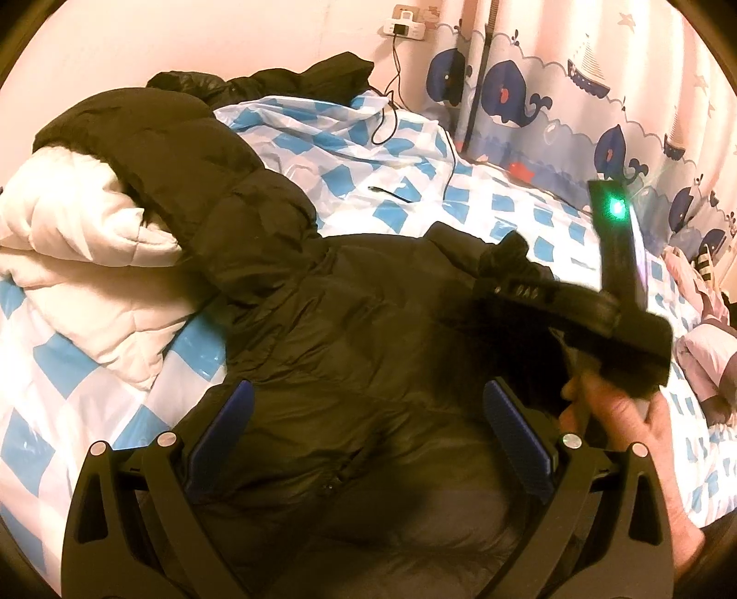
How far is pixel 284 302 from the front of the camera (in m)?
0.20

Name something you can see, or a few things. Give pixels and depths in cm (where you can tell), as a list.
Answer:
- black charging cable [392,194]
- whale-print curtain [575,92]
- black puffer jacket [359,322]: 22.3 cm
- wall socket [406,30]
- blue-checked plastic sheet [392,152]: 51.0 cm
- white duvet [69,240]

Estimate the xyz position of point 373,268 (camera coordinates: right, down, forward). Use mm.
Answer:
(7, -31, 296)

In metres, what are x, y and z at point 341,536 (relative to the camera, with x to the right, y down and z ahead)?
(-0.014, 0.134, 0.118)

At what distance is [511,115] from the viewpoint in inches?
27.42

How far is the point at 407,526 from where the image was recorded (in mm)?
125

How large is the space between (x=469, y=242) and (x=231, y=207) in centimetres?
32.2

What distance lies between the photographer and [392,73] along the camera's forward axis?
0.78m

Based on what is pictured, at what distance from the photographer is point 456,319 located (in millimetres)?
282

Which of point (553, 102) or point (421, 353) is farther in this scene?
point (553, 102)

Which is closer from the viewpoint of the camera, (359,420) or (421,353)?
(359,420)

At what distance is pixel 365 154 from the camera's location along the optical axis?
0.48 m

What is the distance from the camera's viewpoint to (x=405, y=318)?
0.826 feet

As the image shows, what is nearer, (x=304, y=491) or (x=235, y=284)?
(x=304, y=491)

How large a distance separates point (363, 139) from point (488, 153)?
0.52 metres

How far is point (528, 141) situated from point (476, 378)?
0.86 meters

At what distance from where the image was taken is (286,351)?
7.22 inches

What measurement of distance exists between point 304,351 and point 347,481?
90 millimetres
